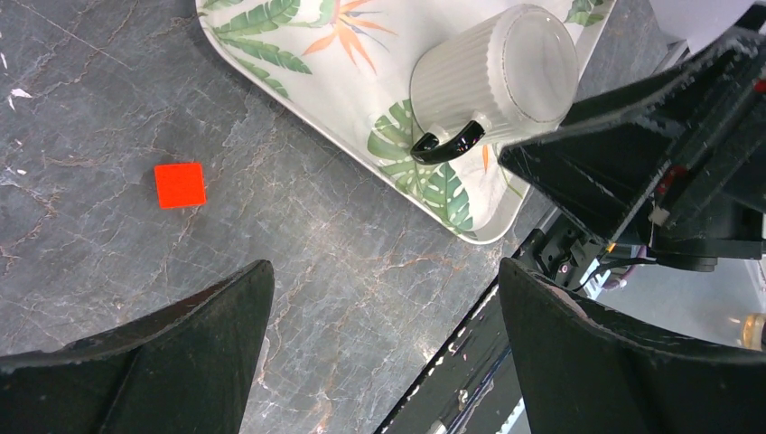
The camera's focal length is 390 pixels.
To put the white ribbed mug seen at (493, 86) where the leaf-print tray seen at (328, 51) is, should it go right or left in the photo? Left
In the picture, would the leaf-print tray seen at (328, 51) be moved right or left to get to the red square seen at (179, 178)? Left
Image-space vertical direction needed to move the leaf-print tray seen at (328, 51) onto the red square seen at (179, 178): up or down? Down
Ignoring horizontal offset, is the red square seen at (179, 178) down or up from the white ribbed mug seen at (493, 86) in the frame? Down
